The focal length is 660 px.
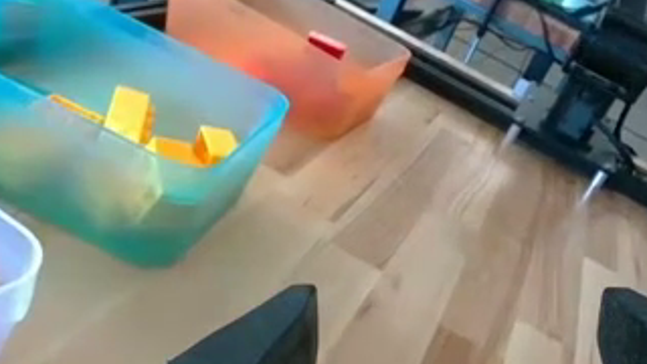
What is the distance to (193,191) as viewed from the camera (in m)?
0.30

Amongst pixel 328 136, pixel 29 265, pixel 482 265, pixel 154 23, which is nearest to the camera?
pixel 29 265

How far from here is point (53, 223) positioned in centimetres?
33.3

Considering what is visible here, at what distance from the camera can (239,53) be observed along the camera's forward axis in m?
0.53

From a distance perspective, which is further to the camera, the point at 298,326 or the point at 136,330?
the point at 136,330

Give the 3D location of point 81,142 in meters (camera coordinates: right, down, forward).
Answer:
(-0.104, -0.017, 0.303)

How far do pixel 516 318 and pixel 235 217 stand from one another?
188mm

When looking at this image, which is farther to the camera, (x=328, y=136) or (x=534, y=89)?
(x=534, y=89)

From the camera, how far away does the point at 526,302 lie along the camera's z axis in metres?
0.43

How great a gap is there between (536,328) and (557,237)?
0.485 ft

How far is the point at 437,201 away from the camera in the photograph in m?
0.51

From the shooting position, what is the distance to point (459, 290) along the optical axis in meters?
0.41

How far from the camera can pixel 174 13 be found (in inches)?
21.59

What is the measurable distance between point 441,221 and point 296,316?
40.3cm

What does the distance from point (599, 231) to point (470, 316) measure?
9.97 inches

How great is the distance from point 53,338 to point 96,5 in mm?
216

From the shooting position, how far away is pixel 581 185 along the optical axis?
66.8cm

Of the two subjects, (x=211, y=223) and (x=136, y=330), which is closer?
(x=136, y=330)

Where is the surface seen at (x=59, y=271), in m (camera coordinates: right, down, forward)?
(-0.117, 0.041, 0.311)

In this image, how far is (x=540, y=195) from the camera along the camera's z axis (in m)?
0.60

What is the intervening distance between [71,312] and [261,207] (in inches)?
5.69

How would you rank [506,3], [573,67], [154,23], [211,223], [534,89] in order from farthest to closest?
1. [506,3]
2. [534,89]
3. [573,67]
4. [154,23]
5. [211,223]

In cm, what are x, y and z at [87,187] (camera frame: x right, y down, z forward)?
(-10.5, 0.3, 31.4)
